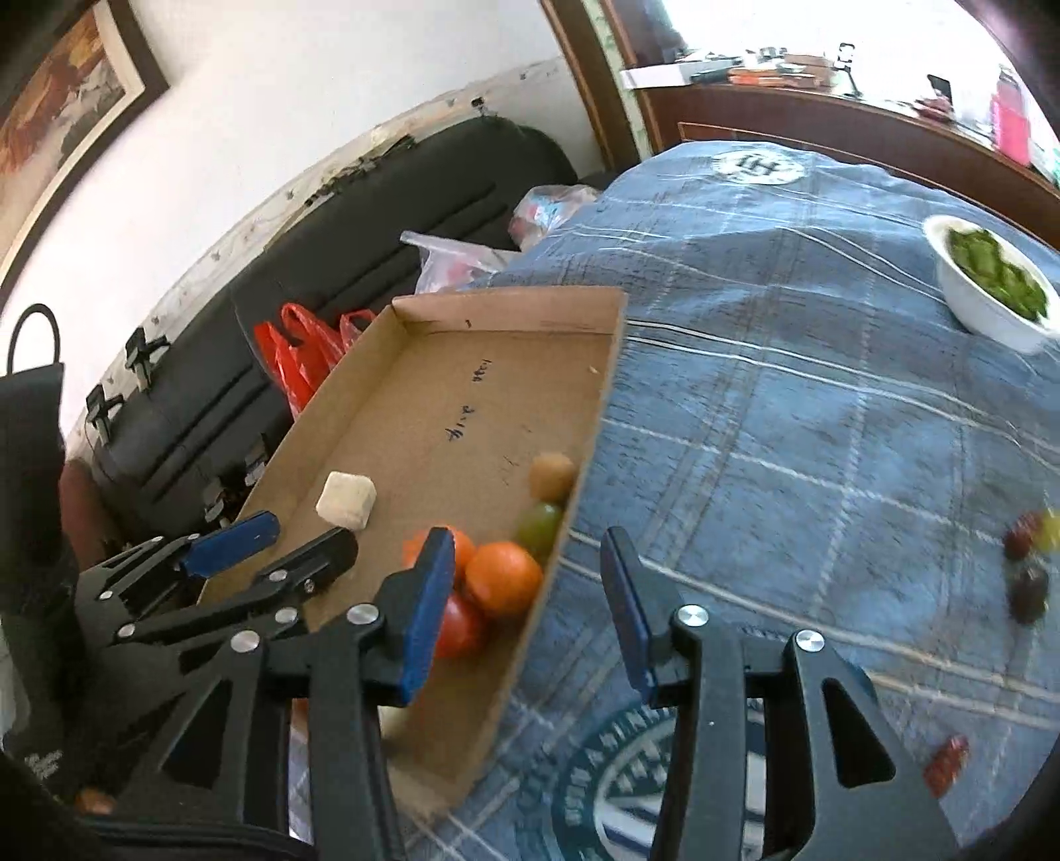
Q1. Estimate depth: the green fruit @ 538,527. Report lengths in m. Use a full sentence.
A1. The z-distance from the camera to the green fruit @ 538,527 is 0.182 metres.

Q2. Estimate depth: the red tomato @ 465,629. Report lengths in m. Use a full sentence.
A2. The z-distance from the camera to the red tomato @ 465,629 is 0.153 metres.

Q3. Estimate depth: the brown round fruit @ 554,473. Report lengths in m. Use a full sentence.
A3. The z-distance from the camera to the brown round fruit @ 554,473 is 0.189 metres.

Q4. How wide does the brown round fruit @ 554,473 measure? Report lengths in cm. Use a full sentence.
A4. The real-world width of the brown round fruit @ 554,473 is close to 2.2 centimetres.

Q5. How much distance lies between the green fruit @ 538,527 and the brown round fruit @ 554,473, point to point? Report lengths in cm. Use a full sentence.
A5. As the crow flies, the green fruit @ 538,527 to the brown round fruit @ 554,473 is 2.6 centimetres.

